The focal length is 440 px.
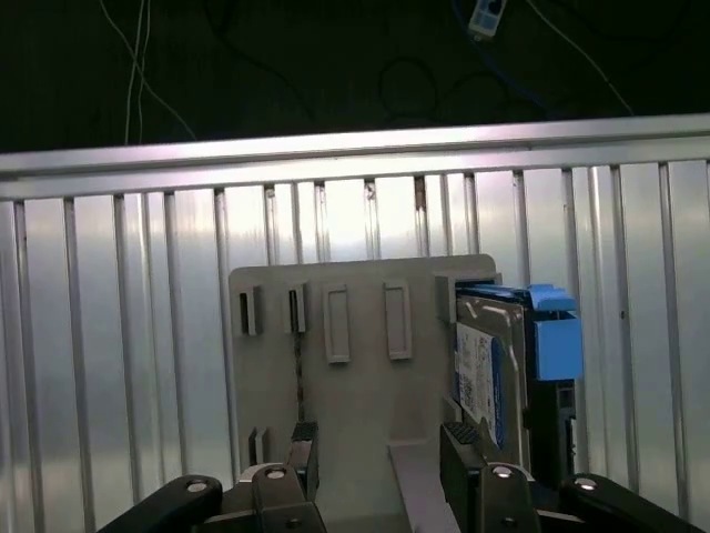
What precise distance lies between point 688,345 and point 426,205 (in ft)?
0.79

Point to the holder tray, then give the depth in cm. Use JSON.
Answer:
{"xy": [356, 389], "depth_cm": 33.9}

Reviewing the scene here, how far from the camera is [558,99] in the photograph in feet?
3.83

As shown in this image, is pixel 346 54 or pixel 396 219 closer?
pixel 396 219

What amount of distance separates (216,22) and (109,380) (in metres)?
1.12

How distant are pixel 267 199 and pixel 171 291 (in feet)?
0.35

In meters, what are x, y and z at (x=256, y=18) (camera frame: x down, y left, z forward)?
(-0.673, 0.254, 1.162)

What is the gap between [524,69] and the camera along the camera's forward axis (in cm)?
116.8

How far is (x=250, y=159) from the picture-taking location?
351 mm

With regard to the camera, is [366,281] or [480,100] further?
[480,100]

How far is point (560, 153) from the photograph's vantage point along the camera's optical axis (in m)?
0.35

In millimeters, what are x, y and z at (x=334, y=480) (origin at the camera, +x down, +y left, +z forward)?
(161, 14, 339)

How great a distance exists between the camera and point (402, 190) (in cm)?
35.0

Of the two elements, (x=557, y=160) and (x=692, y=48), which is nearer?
(x=557, y=160)

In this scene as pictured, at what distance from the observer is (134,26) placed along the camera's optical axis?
3.826 ft

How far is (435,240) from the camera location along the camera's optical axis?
0.35 m

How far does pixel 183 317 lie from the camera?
347 millimetres

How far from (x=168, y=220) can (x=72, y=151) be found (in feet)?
0.30
